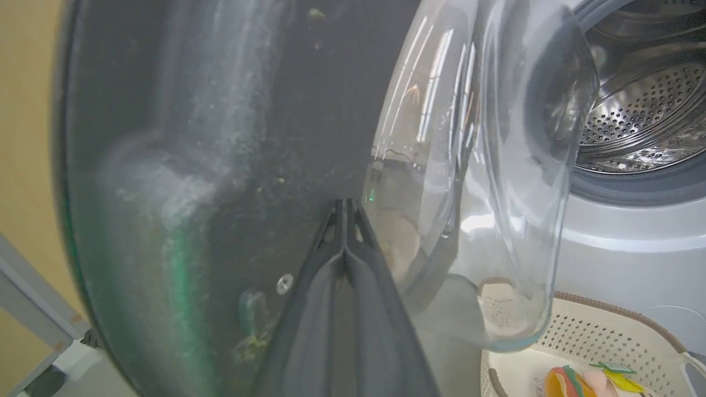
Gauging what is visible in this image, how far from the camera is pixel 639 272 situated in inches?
17.35

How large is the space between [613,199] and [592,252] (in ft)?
0.343

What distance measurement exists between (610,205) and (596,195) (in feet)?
0.090

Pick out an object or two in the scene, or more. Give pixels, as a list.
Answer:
- glass bowl [496, 166]

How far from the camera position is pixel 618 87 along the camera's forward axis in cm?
59.6

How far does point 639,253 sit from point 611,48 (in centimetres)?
45.8

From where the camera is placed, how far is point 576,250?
1.552 ft

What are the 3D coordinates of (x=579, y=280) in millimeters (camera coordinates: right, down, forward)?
(444, 172, 500)

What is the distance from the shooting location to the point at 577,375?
1.375ft

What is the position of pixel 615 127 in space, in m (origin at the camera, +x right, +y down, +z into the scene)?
(0.653, -0.158, 0.625)

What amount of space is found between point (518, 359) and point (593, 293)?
197 millimetres

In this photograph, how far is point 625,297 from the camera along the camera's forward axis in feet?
1.565

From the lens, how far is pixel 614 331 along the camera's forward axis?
1.468 feet

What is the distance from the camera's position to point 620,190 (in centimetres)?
41.6

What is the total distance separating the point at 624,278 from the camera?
1.503 feet
